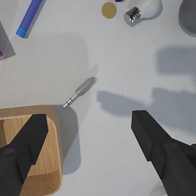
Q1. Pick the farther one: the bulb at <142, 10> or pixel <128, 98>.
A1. Pixel <128, 98>

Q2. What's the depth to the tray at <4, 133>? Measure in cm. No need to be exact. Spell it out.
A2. Twenty-two centimetres

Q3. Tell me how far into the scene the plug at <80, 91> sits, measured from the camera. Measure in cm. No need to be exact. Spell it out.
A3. Twenty-three centimetres

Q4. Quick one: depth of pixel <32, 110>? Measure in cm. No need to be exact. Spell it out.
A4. Twenty centimetres

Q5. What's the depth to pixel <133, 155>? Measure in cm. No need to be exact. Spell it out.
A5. Twenty-eight centimetres

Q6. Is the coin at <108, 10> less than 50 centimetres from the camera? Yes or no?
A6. Yes

